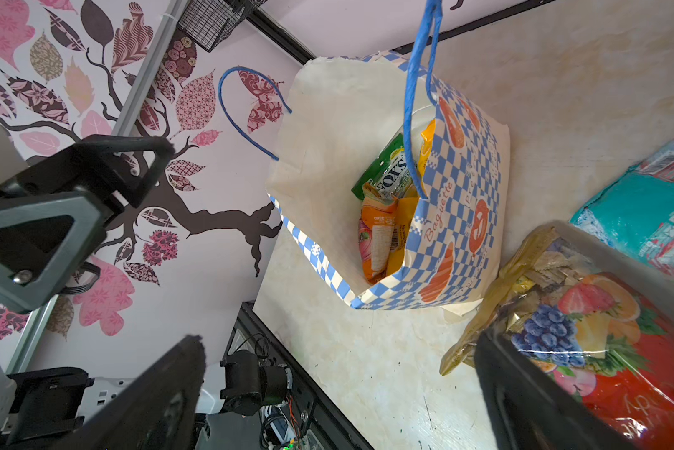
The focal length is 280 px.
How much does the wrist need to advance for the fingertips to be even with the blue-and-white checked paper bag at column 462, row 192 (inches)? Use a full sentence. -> Moving straight along its axis, the tool tip reaches the level of the blue-and-white checked paper bag at column 462, row 192 after 6.5 inches.
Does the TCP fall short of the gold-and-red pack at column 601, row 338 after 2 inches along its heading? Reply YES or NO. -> YES.
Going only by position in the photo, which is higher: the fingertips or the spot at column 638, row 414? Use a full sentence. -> The fingertips are higher in the photo.
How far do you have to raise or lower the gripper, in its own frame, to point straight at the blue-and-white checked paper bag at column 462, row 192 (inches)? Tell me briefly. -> It's 1.1 inches down in the gripper's frame.
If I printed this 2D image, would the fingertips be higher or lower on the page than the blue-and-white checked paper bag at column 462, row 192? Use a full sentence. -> The fingertips are lower in the 2D image.
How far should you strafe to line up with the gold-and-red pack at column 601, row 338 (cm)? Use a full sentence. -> To line the gripper up with the gold-and-red pack at column 601, row 338, it needs to move 21.4 centimetres right.
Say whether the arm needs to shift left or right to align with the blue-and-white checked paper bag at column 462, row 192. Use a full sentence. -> To reach the blue-and-white checked paper bag at column 462, row 192, the hand has to go right.
